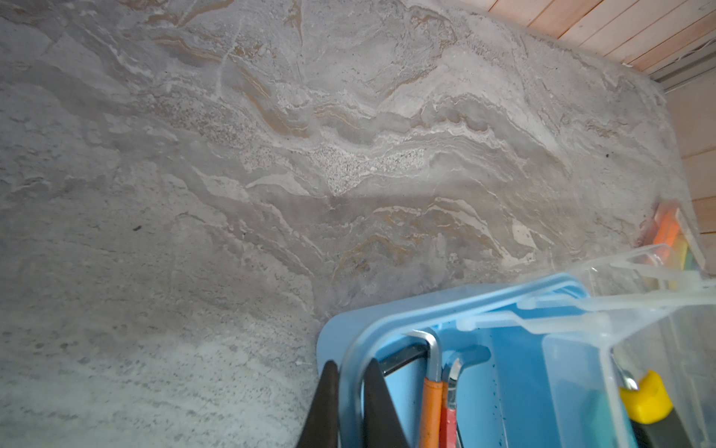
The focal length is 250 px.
Looking at pixel (226, 191) and pixel (356, 262), what sits nearer the lens is pixel (226, 191).
Relative to the camera, pixel (309, 270) sits at a depth of 158 millimetres.
Along the camera's viewing axis, pixel (99, 60) is 134 millimetres out.
